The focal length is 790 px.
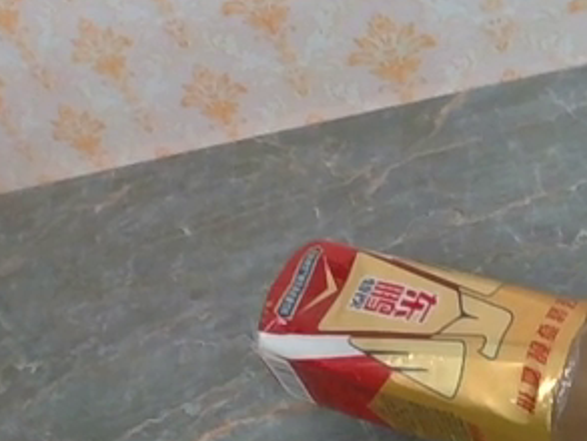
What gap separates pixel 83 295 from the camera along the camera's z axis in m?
0.54

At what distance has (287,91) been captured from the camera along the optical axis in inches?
22.89

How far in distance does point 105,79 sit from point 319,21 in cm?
19.0

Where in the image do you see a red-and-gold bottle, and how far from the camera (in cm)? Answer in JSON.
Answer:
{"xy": [455, 359], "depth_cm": 29.0}

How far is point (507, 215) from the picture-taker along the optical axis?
42.5 centimetres

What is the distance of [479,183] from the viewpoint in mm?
454

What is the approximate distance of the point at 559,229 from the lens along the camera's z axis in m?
0.40

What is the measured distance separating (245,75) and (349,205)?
0.501 ft

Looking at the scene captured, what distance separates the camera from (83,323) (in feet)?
1.68

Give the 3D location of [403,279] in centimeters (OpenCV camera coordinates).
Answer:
(4.4, 2.4, 32.4)

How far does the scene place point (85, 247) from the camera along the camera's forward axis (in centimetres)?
58.5

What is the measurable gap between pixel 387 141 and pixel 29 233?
31.3cm

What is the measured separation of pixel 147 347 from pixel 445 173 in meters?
0.21

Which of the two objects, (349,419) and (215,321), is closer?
(349,419)

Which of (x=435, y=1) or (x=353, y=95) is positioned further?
(x=353, y=95)

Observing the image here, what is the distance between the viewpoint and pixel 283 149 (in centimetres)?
57.1

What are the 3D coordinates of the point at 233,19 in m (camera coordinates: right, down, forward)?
(-0.043, -0.141, 0.553)
